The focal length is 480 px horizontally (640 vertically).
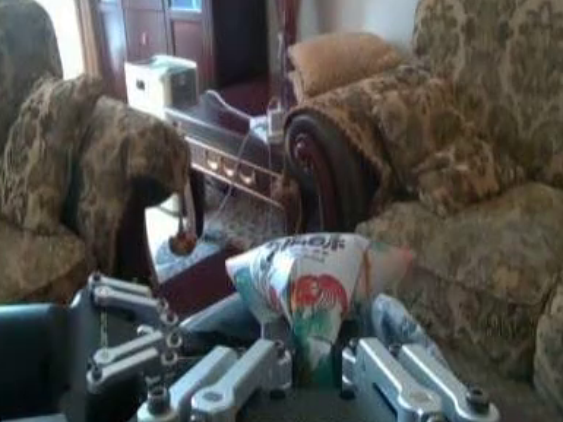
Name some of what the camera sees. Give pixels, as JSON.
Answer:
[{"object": "wrapper", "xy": [309, 279]}]

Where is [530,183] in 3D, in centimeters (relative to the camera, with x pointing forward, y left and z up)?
(155.7, -81.6, 7.0)

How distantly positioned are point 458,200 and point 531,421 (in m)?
0.70

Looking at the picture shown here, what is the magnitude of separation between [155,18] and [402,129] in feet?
6.72

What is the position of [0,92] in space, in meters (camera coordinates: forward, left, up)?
(1.656, 0.997, 0.317)

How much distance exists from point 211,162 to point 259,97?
43.1cm

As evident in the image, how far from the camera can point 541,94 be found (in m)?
1.54

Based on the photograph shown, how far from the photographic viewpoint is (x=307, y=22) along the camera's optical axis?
8.644ft

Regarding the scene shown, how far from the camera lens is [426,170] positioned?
145.7 cm

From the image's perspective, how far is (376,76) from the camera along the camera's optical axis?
1.77 metres

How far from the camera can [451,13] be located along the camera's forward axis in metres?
1.72

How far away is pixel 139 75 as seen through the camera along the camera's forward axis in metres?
2.54

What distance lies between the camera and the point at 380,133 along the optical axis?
1.51m

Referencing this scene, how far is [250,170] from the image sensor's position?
1940 millimetres

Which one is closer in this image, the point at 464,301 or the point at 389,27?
the point at 464,301

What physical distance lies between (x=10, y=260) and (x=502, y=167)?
1.50 meters
